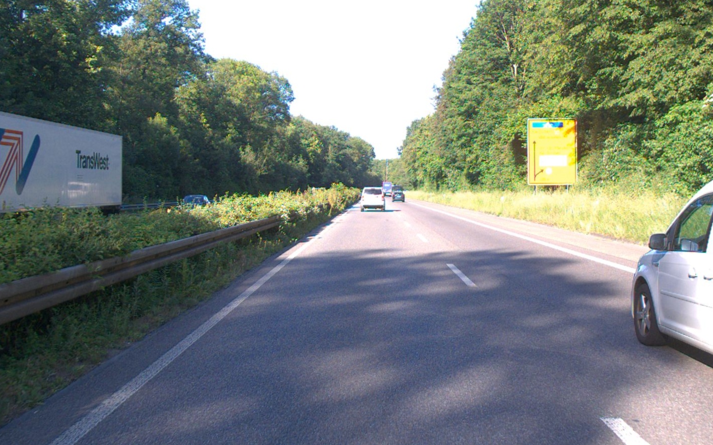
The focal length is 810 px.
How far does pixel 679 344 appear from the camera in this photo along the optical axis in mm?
7552

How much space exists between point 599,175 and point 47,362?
4300 centimetres

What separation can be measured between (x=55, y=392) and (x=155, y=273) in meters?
4.58

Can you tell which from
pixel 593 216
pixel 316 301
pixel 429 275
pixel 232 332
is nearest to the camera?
pixel 232 332

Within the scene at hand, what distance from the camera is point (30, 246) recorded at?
749cm

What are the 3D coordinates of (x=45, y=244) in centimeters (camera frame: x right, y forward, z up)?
(-299, 801, -20)

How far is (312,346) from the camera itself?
819 centimetres

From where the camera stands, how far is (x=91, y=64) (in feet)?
173

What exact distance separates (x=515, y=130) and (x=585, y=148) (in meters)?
8.77

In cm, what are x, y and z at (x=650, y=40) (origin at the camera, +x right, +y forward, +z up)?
(1267, 3424, 748)

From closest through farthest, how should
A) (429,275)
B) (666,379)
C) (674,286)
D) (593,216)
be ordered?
(666,379), (674,286), (429,275), (593,216)

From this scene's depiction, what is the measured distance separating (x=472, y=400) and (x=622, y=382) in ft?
4.74

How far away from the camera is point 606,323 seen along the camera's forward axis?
9.71m

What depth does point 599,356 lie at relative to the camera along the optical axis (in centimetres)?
775

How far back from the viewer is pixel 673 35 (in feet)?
111

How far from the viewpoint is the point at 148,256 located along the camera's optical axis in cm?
1056

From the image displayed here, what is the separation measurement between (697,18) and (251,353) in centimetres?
3021

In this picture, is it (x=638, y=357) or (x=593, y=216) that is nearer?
(x=638, y=357)

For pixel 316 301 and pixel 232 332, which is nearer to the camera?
pixel 232 332

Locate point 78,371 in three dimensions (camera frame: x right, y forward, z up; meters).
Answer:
(-2.30, 6.90, -1.17)

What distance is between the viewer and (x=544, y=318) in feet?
32.9

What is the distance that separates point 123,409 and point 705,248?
4807 mm

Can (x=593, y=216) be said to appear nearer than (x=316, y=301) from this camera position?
No
